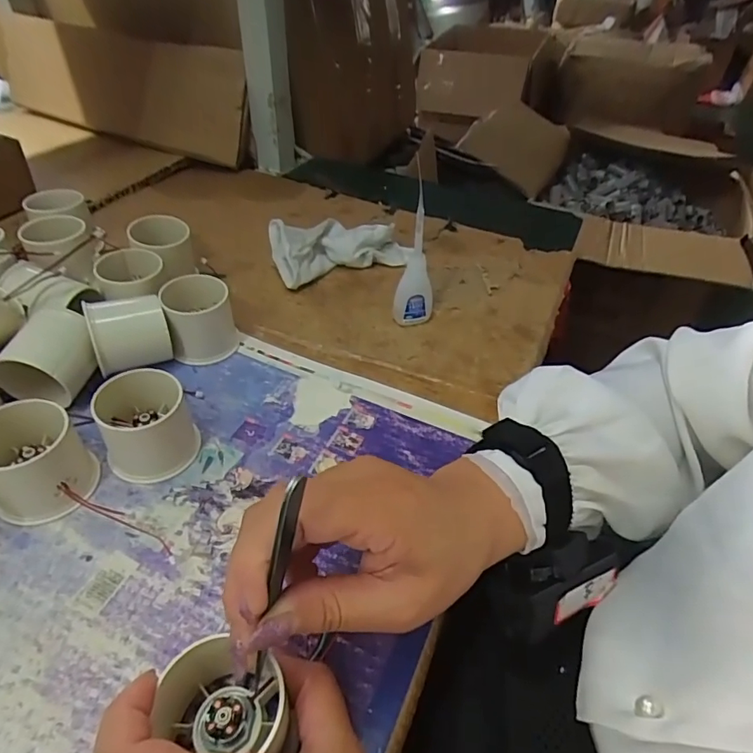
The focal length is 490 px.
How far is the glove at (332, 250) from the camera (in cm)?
51.2
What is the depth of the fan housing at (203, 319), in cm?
39.4
